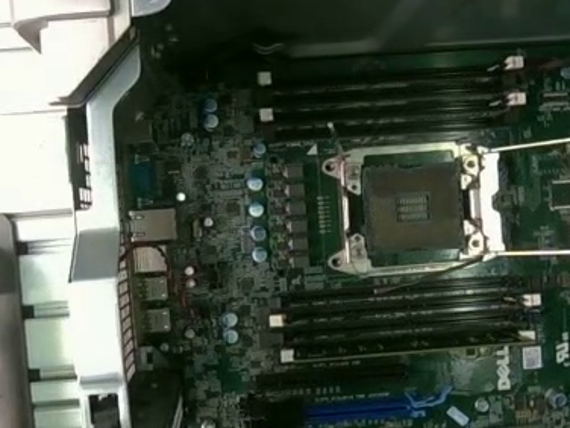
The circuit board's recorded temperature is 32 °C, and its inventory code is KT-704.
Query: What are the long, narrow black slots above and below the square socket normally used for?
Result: Holding memory (RAM) modules
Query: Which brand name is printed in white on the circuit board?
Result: DELL
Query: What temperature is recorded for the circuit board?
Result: 32 °C
Query: How far off is the motherboard at (x=422, y=327) from point (x=493, y=386)? (Unit: m)
Result: 0.058m.
Query: What is the depth value of point (x=473, y=28)? (Unit: m)
Result: 0.337m.
Query: Let me know whether point (x=496, y=352) is farther from the camera than 0.5m. (yes/no)
Result: No.
Query: Depth ordering question: the motherboard at (x=422, y=327) in front of point (x=469, y=0) relative to the camera? (yes/no)
Result: No.
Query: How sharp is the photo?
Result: It is a little soft and grainy, so the smallest printed text is hard to read.
